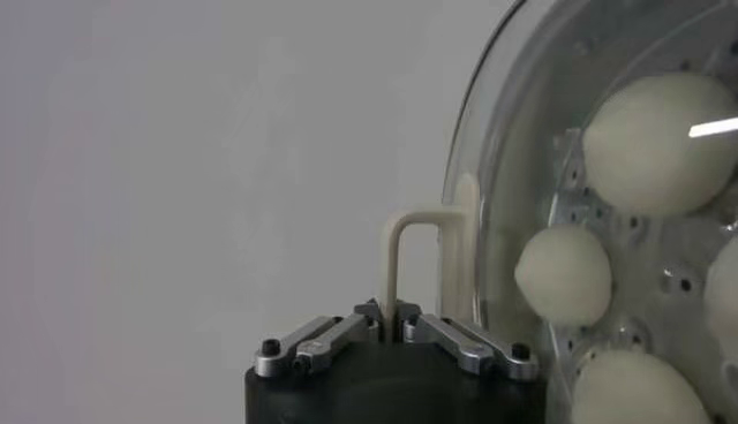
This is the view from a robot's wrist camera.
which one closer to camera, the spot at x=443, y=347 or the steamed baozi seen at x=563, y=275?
the spot at x=443, y=347

